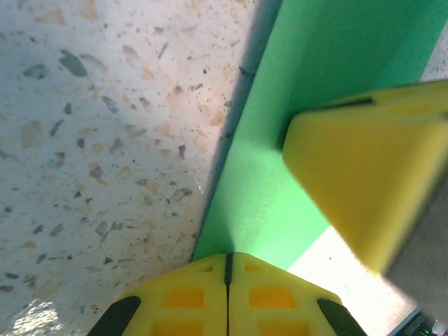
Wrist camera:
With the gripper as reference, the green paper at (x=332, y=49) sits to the right.
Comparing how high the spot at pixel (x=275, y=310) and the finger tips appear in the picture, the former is lower.
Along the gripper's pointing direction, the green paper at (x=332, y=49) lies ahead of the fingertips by 0.9 in.
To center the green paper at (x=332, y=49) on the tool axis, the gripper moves 1.2 in to the right and 2.7 in up.
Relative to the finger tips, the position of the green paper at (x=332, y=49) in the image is higher.
